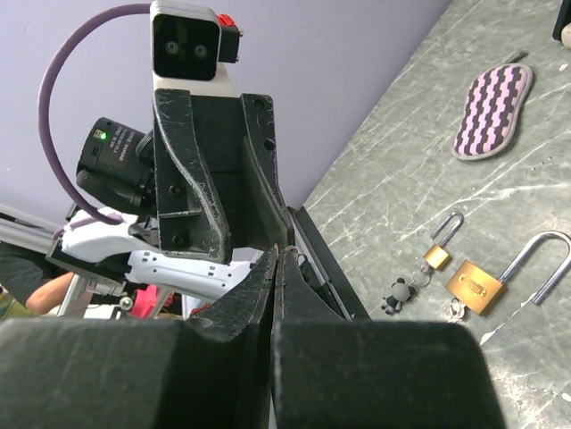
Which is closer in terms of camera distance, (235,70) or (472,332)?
(472,332)

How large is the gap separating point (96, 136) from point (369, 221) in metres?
0.474

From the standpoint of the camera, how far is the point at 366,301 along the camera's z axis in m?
0.566

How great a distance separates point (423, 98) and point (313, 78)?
0.753 feet

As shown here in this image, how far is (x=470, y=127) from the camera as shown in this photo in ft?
1.685

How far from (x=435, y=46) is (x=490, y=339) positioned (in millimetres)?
553

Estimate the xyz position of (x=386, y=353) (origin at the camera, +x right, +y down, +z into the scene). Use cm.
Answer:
(0.9, 1.3, 3.3)

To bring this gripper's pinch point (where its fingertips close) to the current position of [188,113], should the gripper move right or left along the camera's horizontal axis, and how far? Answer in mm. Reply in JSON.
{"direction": "left", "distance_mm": 55}

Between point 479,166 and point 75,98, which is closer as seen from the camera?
point 479,166

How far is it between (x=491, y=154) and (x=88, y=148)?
0.476 metres

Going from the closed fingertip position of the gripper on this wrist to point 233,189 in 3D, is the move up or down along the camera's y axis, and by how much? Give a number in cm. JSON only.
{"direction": "up", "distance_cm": 3.3}

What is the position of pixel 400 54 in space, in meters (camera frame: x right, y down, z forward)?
(0.236, -0.346, 0.762)

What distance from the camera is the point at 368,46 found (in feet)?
2.419

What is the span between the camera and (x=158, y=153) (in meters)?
0.207

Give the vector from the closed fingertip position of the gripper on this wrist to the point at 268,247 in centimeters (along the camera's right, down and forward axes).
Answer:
(-0.7, 0.0, 3.7)

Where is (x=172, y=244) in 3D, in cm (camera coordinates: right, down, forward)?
(-7.0, 1.8, 20.5)

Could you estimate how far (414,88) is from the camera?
2.243 ft

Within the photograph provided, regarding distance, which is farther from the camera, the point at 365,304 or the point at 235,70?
the point at 235,70

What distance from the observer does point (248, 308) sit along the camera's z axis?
0.085 meters

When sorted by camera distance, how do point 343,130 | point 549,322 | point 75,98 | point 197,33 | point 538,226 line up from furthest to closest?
point 343,130
point 75,98
point 538,226
point 549,322
point 197,33

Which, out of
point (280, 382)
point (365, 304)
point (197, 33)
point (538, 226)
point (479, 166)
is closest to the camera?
point (280, 382)

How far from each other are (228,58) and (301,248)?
572 millimetres

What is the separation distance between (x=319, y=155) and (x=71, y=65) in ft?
1.710

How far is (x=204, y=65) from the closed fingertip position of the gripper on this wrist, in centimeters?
15.6

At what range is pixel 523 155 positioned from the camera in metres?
0.450

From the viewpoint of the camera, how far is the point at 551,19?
49.8 centimetres

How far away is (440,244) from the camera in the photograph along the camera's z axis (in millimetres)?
493
